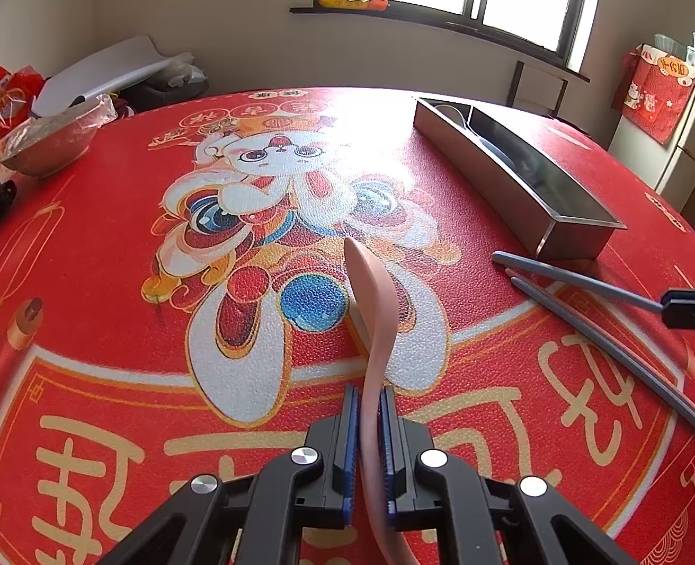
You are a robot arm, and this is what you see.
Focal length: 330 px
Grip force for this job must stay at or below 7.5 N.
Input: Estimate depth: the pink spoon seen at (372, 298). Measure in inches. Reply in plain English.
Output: Relative to the camera, the pink spoon seen at (372, 298) sits at a depth of 5.2 in.
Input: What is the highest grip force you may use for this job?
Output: 7.5 N
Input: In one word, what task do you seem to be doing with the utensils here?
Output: Tidying
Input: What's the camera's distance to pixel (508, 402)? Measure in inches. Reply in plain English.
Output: Measured from the camera, pixel (508, 402) is 5.1 in away.
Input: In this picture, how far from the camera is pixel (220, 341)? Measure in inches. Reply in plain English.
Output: Pixel (220, 341) has a depth from the camera of 5.7 in.
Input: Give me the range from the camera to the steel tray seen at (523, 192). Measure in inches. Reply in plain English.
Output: The estimated depth of the steel tray seen at (523, 192) from the camera is 8.0 in.
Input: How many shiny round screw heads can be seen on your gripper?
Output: There are four shiny round screw heads.
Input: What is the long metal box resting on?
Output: The red patterned table covering
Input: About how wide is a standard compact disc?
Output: A standard compact disc is 12 centimetres across.
